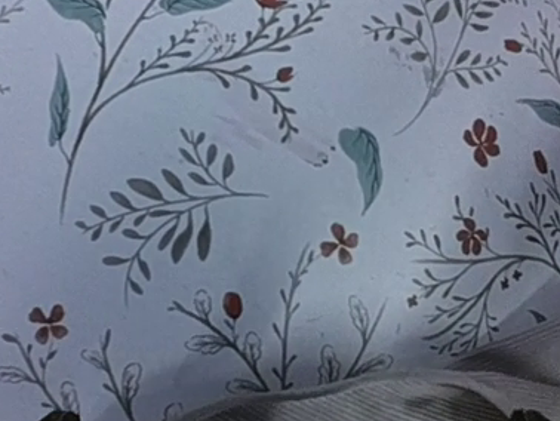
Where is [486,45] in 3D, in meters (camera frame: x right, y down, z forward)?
(0.082, -0.065, 0.182)

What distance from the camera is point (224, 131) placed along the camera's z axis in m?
0.15

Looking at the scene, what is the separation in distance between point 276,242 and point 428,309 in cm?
5.7

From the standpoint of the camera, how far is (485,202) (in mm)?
172

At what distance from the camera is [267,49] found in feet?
0.53

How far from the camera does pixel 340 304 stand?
156mm

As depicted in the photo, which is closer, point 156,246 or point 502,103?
point 156,246

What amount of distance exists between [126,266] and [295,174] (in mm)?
59

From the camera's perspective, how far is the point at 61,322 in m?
0.14

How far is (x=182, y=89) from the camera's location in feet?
0.50

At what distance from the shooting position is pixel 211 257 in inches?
5.87

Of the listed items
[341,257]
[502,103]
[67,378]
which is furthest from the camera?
[502,103]

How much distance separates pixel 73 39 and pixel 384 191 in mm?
113

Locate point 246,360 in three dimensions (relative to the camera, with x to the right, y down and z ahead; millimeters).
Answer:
(-10, 45, 148)

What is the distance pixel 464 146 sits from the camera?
17.3 centimetres

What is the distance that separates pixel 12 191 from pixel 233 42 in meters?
0.09

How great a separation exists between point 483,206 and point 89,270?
13.4 centimetres

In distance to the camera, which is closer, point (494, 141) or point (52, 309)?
point (52, 309)

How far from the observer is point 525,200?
0.18m

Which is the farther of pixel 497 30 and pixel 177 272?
pixel 497 30

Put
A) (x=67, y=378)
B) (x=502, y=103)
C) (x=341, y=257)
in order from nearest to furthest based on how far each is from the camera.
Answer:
(x=67, y=378) → (x=341, y=257) → (x=502, y=103)

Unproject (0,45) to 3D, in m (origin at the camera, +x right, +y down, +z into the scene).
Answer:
(-0.091, -0.053, 0.141)
